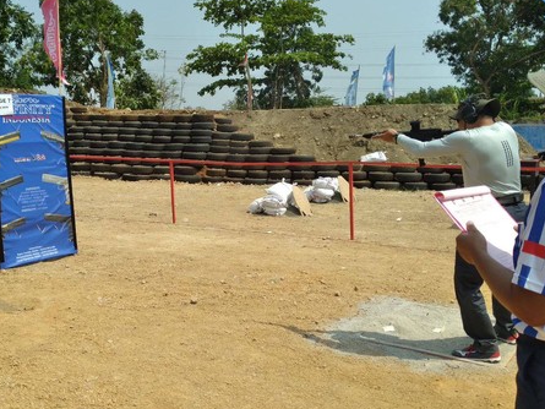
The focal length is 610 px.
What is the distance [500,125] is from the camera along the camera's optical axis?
4.00 metres

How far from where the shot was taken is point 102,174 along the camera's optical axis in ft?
54.0

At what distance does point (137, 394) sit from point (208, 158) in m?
12.5

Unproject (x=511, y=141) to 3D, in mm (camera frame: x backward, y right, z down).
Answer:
(-3980, 1507, -399)

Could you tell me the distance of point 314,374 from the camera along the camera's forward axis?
377 cm

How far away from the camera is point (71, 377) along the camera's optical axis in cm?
355

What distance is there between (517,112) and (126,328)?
32.0 metres

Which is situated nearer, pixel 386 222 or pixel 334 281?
pixel 334 281

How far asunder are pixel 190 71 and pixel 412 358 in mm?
26879

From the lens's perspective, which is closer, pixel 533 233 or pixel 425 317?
pixel 533 233

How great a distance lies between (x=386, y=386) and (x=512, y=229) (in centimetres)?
186

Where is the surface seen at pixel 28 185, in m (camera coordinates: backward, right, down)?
(-6.24, -2.54, -0.20)

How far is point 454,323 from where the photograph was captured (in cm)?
475

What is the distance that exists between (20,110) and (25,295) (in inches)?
79.1

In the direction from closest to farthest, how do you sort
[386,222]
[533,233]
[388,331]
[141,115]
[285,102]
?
[533,233] < [388,331] < [386,222] < [141,115] < [285,102]

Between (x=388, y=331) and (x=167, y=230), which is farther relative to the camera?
(x=167, y=230)

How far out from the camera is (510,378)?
377cm

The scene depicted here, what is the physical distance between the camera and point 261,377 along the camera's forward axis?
3.66 m

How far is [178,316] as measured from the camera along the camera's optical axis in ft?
15.5

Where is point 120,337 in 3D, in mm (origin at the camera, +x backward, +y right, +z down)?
(-4244, -1065, 932)

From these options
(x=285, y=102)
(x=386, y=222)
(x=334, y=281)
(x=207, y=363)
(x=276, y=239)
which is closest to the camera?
(x=207, y=363)

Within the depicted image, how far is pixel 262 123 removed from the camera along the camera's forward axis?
58.4 feet

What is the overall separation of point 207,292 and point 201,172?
1032 cm
